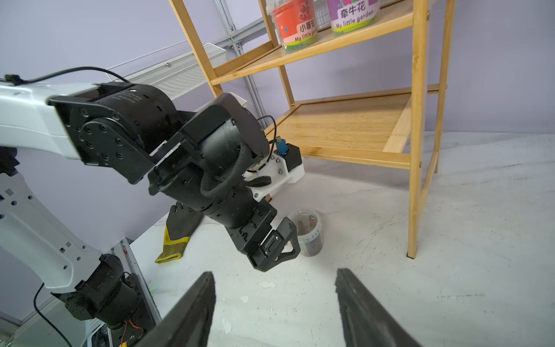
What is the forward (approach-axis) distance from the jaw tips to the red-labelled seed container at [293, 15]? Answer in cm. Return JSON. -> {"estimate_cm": 25.9}
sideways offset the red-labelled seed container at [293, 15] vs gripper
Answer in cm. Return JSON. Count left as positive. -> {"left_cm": -2.4}
